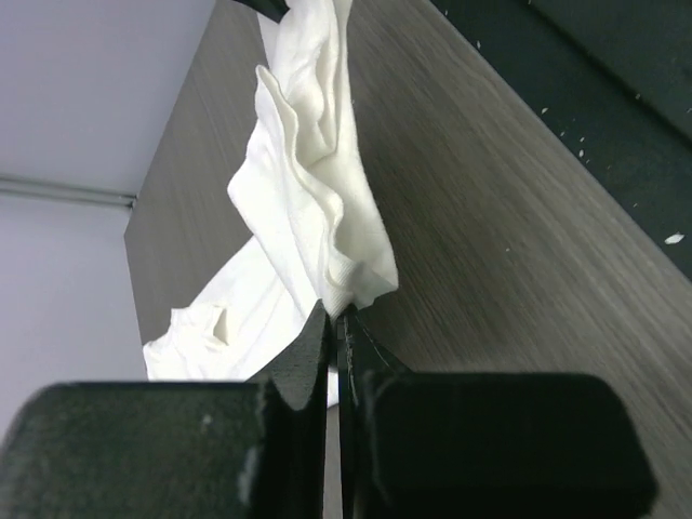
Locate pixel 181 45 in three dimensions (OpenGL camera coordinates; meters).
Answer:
(-0.281, 0.367, -0.713)

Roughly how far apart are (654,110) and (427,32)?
0.17 m

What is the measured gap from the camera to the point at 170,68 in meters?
0.74

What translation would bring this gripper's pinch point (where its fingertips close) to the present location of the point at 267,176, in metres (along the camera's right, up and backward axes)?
(-0.033, 0.057, -0.044)

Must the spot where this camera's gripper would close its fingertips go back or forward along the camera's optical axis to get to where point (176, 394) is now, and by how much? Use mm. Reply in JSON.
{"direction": "back", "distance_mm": 116}

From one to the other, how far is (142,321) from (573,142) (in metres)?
0.74

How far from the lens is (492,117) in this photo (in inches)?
10.40

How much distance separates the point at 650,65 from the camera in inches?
7.98

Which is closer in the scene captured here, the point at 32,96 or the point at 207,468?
the point at 207,468

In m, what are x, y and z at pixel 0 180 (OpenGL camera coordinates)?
(-0.636, 0.150, -0.771)

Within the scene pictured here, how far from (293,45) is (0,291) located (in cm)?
73.7

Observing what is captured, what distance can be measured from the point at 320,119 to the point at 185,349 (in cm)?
47.2

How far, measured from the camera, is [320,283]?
0.451 ft

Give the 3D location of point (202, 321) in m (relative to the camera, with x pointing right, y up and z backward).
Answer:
(-0.181, -0.075, -0.532)

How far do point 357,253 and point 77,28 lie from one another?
0.73m

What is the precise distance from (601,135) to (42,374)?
0.77 metres

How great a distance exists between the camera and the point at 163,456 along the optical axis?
0.03 m

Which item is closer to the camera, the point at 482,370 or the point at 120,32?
the point at 482,370

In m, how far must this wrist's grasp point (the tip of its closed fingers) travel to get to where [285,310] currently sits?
0.25

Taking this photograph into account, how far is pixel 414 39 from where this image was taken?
0.31m

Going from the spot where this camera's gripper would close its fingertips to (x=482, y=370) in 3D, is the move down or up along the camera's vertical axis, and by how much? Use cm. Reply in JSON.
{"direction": "down", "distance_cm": 4.8}

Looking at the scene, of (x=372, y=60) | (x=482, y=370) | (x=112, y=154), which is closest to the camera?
(x=482, y=370)

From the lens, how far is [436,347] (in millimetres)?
286

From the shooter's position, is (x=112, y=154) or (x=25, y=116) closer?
(x=25, y=116)

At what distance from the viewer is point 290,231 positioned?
17.7 cm

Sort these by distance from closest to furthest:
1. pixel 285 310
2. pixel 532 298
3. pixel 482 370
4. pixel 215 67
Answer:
pixel 532 298, pixel 482 370, pixel 285 310, pixel 215 67

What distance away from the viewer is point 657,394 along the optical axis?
19.4 centimetres
